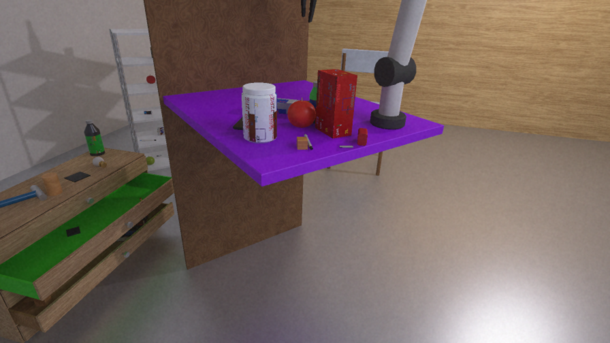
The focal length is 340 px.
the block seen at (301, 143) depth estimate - 833 mm
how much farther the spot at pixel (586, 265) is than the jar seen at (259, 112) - 920 mm
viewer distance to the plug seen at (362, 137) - 868 mm
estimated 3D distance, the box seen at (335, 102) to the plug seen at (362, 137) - 114 mm
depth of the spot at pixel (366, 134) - 864 mm
